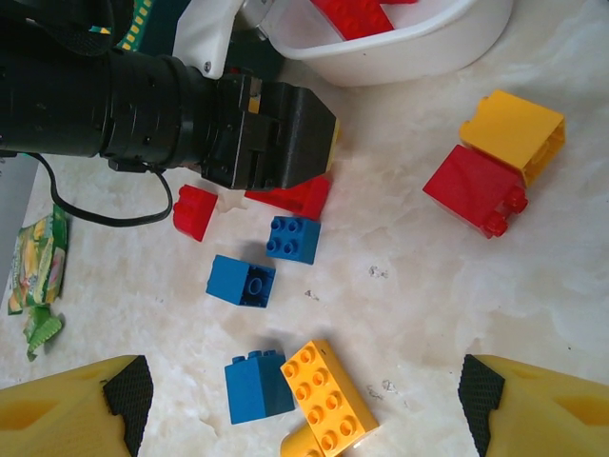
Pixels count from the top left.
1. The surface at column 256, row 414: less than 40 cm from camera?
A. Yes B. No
A
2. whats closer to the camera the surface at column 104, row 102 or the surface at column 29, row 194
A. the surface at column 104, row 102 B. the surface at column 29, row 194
A
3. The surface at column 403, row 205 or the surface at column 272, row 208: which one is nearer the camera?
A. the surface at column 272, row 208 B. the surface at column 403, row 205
B
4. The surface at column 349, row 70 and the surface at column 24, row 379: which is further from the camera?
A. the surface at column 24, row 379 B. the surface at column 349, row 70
A
